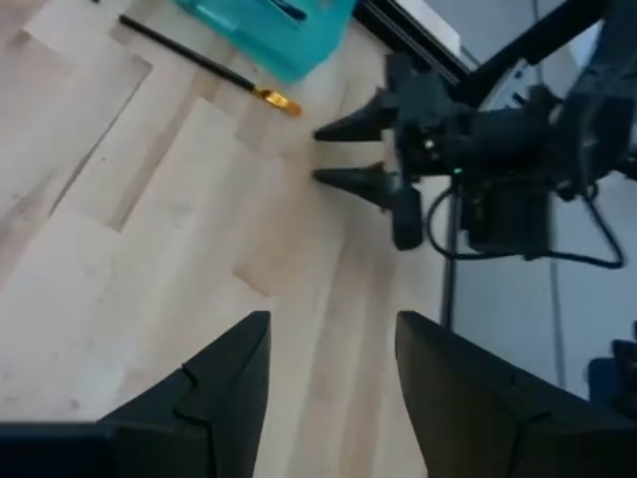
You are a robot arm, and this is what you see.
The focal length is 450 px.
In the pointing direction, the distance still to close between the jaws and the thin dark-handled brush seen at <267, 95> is thirty-seven centimetres.
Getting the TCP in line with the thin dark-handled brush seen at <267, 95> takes four centimetres to the left and five centimetres up.
